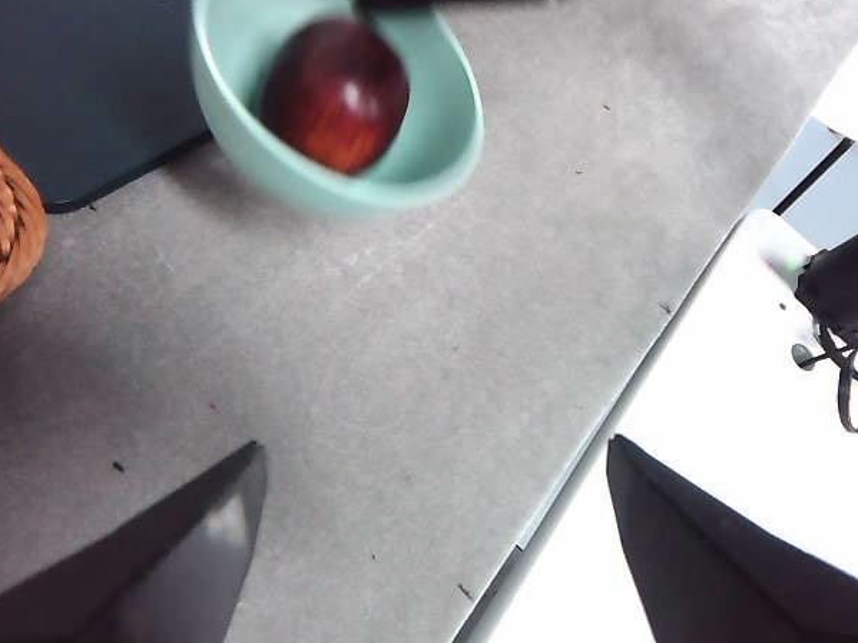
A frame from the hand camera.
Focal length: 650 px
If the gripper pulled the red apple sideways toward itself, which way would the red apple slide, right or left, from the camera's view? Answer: Right
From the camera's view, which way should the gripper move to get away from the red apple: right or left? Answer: Right
